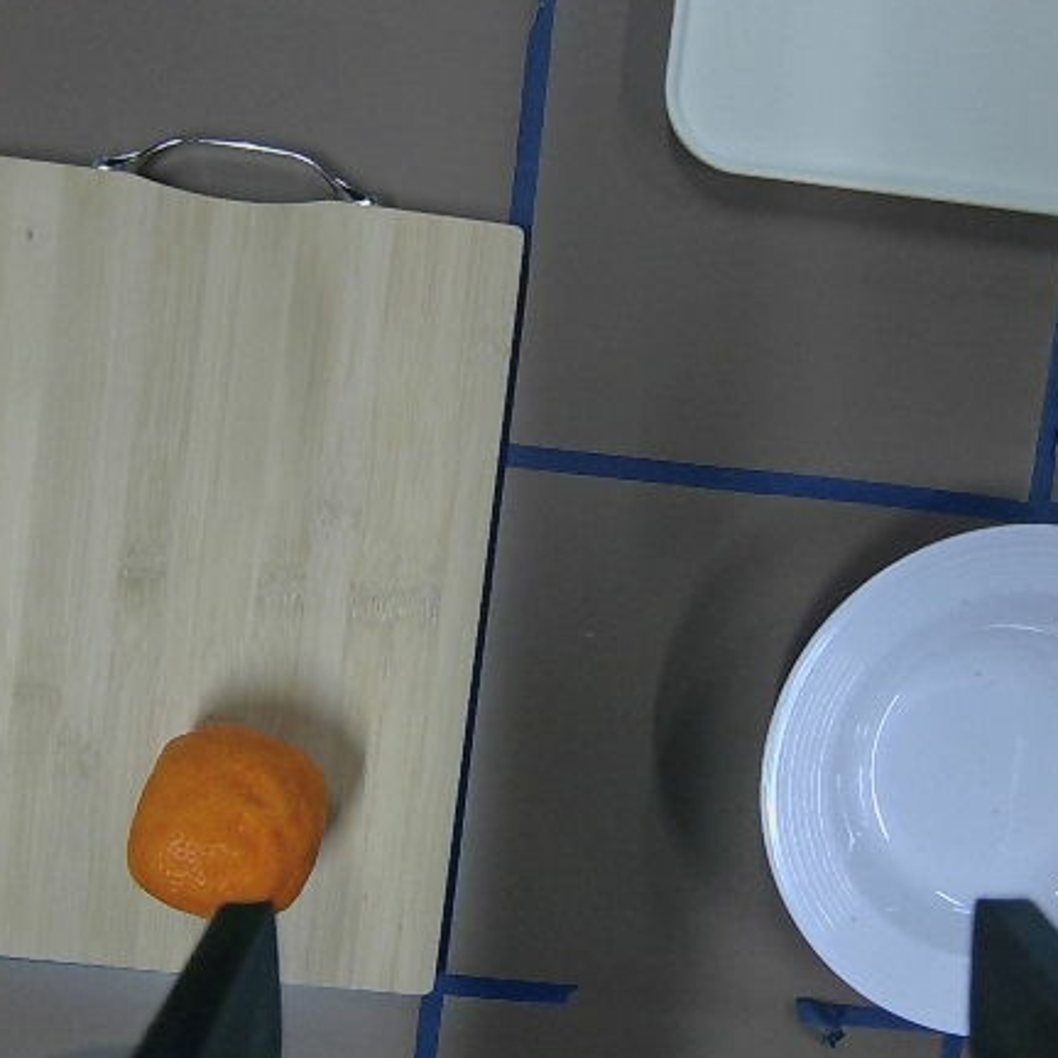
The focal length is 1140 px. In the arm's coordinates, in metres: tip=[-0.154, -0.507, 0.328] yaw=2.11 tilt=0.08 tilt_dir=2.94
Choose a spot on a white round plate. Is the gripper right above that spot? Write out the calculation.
White round plate: pixel (1027, 713)
Spot straight below the gripper: (519, 614)
Error right in the image ≈ 0.227 m
Error up in the image ≈ -0.051 m
Image right, in the arm's axes = (cos(yaw), sin(yaw)) = (cos(2.11), sin(2.11)) = (-0.513, 0.858)
Image up, in the arm's axes = (-sin(yaw), cos(yaw)) = (-0.858, -0.513)
Move = error right * image right + error up * image up = 0.227 * (-0.513, 0.858) + (-0.051) * (-0.858, -0.513) = (-0.073, 0.221) m
New position = tip + move = (-0.154, -0.507) + (-0.073, 0.221) = (-0.227, -0.286) m
Length of the move = sqrt((-0.073)^2 + 0.221^2) = 0.233 m
Lined up (within 0.02 m)? 0.233 >= 0.02, so no
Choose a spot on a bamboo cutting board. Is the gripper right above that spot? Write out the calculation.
Bamboo cutting board: pixel (206, 427)
Spot straight below the gripper: (519, 614)
Error right in the image ≈ -0.128 m
Error up in the image ≈ 0.085 m
Image right, in the arm's axes = (cos(yaw), sin(yaw)) = (cos(2.11), sin(2.11)) = (-0.513, 0.858)
Image up, in the arm's axes = (-sin(yaw), cos(yaw)) = (-0.858, -0.513)
Move = error right * image right + error up * image up = -0.128 * (-0.513, 0.858) + 0.085 * (-0.858, -0.513) = (-0.007, -0.153) m
New position = tip + move = (-0.154, -0.507) + (-0.007, -0.153) = (-0.161, -0.660) m
Length of the move = sqrt((-0.007)^2 + (-0.153)^2) = 0.153 m
Lined up (within 0.02 m)? 0.153 >= 0.02, so no
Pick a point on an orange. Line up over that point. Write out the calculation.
Orange: pixel (233, 802)
Spot straight below the gripper: (519, 614)
Error right in the image ≈ -0.110 m
Error up in the image ≈ -0.058 m
Image right, in the arm's axes = (cos(yaw), sin(yaw)) = (cos(2.11), sin(2.11)) = (-0.513, 0.858)
Image up, in the arm's axes = (-sin(yaw), cos(yaw)) = (-0.858, -0.513)
Move = error right * image right + error up * image up = -0.110 * (-0.513, 0.858) + (-0.058) * (-0.858, -0.513) = (0.106, -0.065) m
New position = tip + move = (-0.154, -0.507) + (0.106, -0.065) = (-0.048, -0.572) m
Length of the move = sqrt(0.106^2 + (-0.065)^2) = 0.124 m
Lined up before moving (within 0.02 m)? 0.124 >= 0.02, so no
